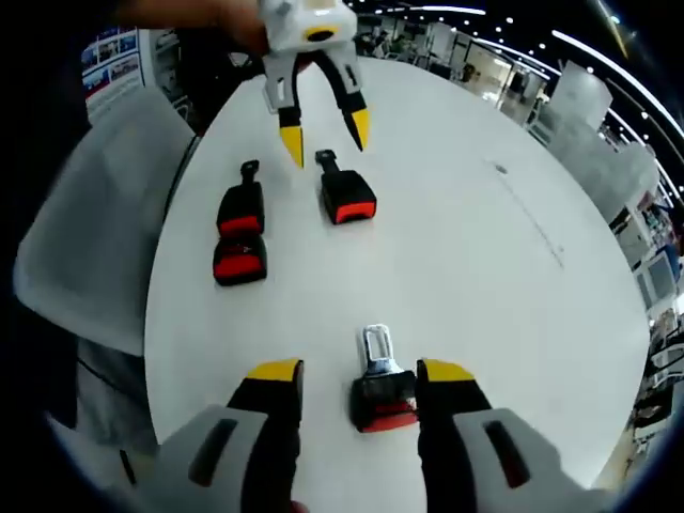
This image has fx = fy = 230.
Which is closer to where the photo was taken from, the point at 325,419 or the point at 293,249? Tell me briefly.
The point at 325,419 is closer.
Which of these is closer to the viewer: the point at 445,315 or the point at 424,252? Tell me briefly.
The nearer one is the point at 445,315.
How far from the camera would you say the point at 326,223 is? Tell me briefly.
It's roughly 245 millimetres from the lens.
closer one? the point at 488,344 / the point at 354,168
Tell me briefly.
The nearer one is the point at 488,344.
